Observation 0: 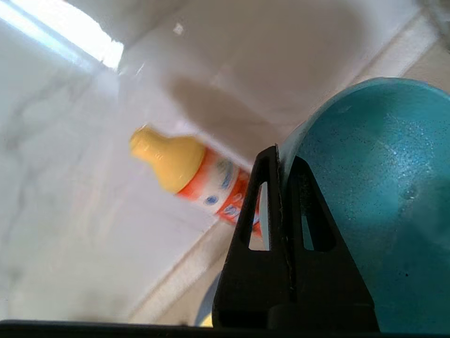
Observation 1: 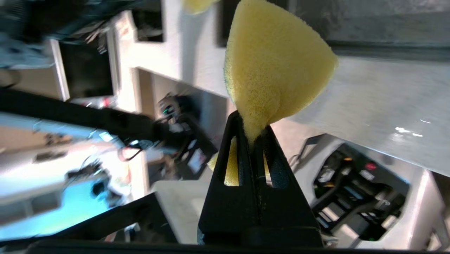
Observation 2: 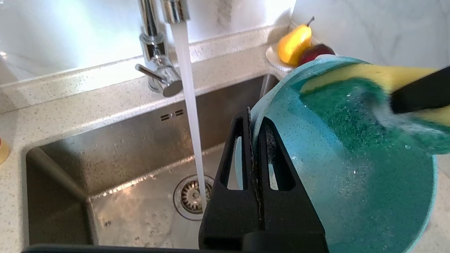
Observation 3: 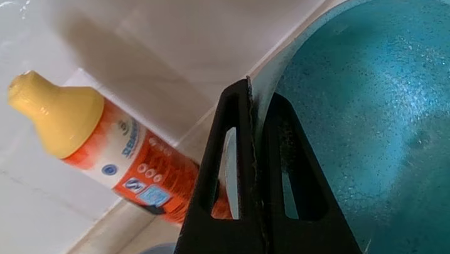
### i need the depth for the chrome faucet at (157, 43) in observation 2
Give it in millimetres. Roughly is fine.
414 millimeters

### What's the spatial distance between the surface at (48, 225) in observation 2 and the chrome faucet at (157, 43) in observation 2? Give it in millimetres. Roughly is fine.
338 millimeters

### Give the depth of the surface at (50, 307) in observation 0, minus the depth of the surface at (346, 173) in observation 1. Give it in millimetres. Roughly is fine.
-419 millimeters

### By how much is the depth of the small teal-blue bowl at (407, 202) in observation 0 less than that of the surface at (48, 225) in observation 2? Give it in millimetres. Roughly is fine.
196 millimeters

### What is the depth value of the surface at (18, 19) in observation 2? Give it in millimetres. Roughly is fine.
354 millimeters

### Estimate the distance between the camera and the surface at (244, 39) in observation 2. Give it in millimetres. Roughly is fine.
578 millimeters

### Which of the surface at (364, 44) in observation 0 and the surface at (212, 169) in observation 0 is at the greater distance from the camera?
the surface at (364, 44) in observation 0

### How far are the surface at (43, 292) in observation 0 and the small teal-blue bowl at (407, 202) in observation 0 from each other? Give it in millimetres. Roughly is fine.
580 millimeters

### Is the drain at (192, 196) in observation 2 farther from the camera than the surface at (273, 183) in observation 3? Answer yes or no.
yes

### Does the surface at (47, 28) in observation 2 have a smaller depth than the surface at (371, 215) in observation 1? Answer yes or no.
yes

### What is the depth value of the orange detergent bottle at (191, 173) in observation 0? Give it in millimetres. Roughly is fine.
285 millimeters

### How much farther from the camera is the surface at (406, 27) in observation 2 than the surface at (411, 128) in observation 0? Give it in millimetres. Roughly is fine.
269 millimeters

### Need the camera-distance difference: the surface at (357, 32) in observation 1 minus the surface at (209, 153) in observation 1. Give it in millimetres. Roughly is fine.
-160 millimeters

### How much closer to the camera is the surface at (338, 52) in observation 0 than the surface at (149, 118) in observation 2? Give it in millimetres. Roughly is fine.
107 millimeters

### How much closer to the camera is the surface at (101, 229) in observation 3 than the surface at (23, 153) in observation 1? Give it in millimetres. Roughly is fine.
2196 millimeters

